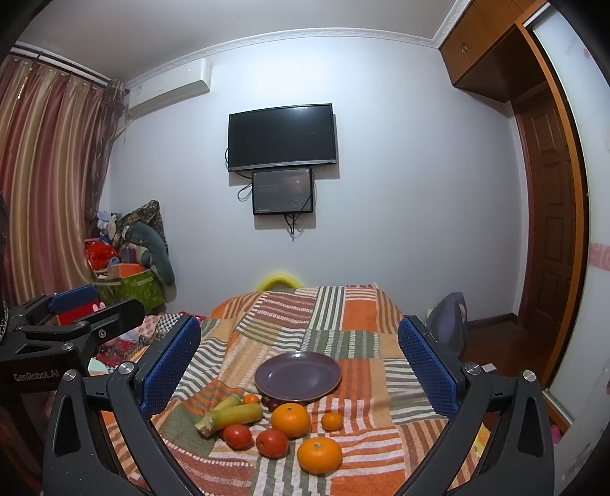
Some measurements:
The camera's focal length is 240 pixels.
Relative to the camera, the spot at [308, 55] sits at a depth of 1.35 m.
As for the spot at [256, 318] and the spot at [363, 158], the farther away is the spot at [363, 158].
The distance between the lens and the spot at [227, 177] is 1.55 m.
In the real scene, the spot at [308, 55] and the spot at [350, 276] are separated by 1.72 m, point to point.
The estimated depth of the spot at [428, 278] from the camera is 1.51 m.
